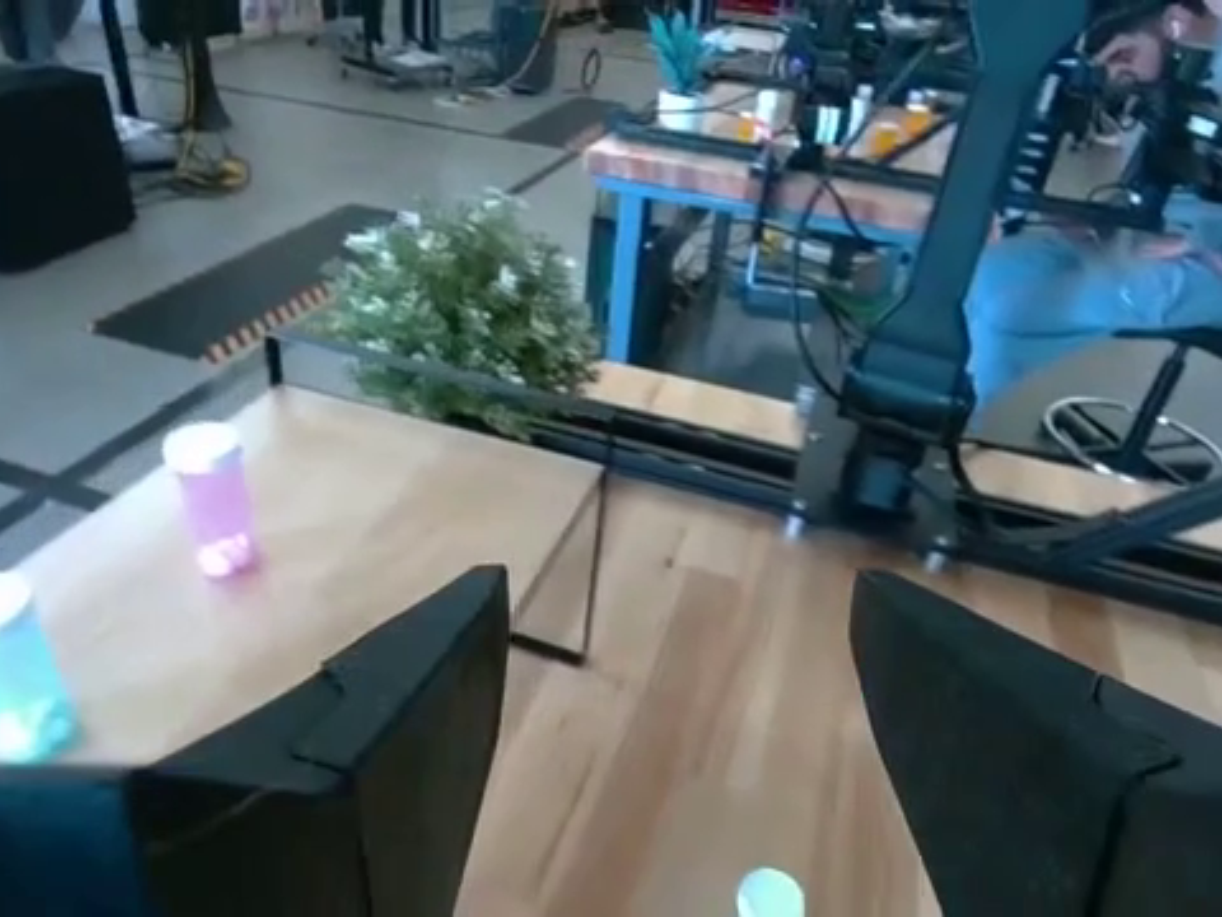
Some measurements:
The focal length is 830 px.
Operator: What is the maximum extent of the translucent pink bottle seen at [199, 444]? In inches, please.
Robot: 2.6 inches or so.
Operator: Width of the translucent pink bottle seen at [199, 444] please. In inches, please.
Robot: My estimate is 0.9 inches.
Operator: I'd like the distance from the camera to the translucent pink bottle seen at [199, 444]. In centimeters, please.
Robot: 31.5 centimeters from the camera.
